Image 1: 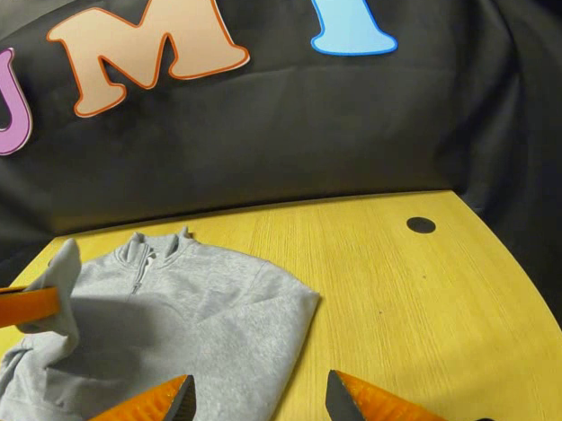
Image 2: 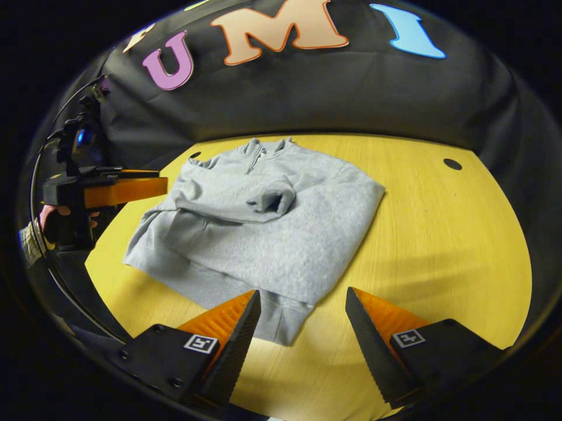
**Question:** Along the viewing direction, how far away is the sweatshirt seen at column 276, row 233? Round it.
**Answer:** 0.25 m

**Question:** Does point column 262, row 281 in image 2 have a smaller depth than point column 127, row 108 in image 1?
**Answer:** yes

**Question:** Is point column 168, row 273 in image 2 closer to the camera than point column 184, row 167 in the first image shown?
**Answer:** yes

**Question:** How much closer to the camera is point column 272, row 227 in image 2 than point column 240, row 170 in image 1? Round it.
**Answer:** 0.33 m

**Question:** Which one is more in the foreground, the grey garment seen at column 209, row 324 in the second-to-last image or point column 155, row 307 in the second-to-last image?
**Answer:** the grey garment seen at column 209, row 324 in the second-to-last image

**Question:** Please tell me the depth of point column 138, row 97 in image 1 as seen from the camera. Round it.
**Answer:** 0.49 m

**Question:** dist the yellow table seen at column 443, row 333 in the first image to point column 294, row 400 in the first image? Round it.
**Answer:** 0.20 m

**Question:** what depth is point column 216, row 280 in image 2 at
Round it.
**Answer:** 0.24 m

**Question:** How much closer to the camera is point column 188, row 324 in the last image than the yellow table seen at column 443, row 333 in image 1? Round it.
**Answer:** 0.20 m

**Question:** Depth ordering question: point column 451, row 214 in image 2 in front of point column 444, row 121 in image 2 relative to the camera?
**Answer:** yes

